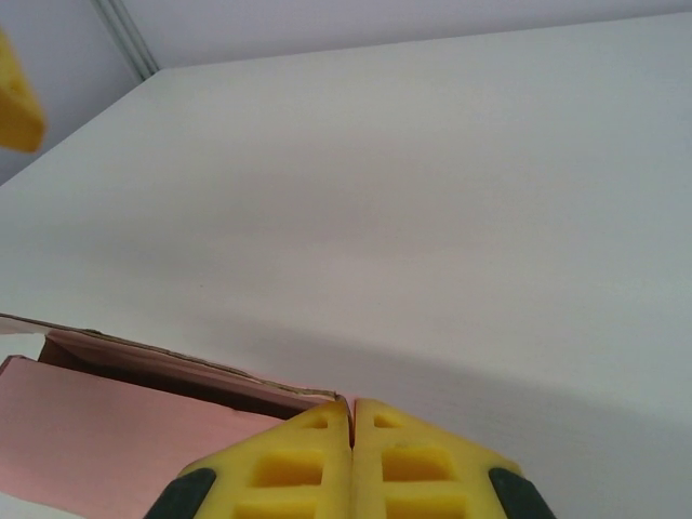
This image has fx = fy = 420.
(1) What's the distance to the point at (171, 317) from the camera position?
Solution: about 12.2 in
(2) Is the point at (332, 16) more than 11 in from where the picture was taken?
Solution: yes
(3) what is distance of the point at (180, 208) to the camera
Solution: about 16.3 in
